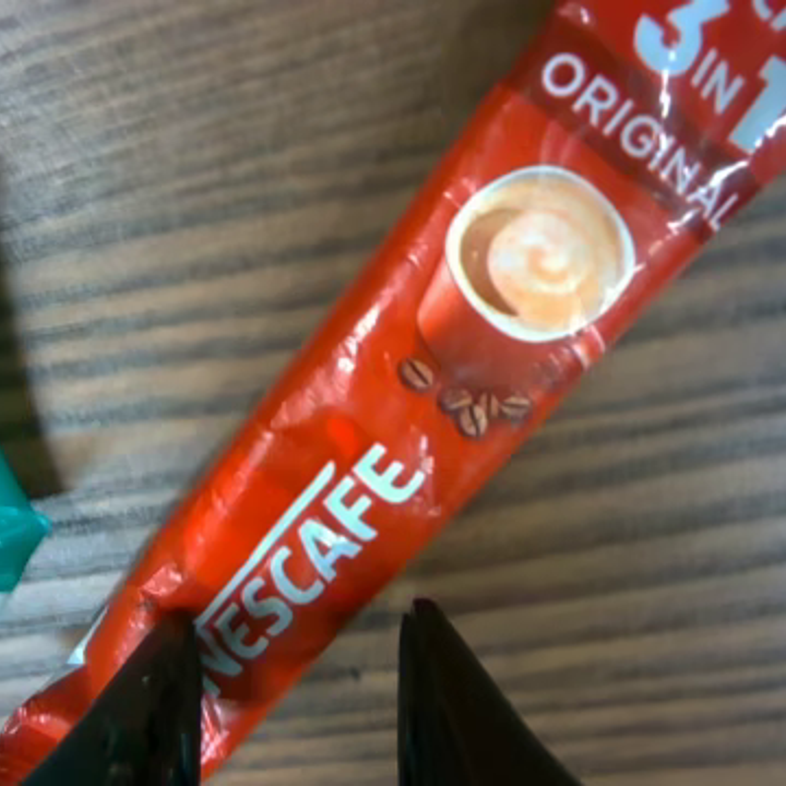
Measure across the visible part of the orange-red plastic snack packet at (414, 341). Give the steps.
True size ≈ 2.6 cm
Opposite edges: (354, 284), (519, 443)
Size in pixels = √((519 - 354)² + (443 - 284)²) = 229 px
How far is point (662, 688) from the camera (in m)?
0.104
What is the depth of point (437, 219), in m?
0.073
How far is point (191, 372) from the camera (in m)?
0.091
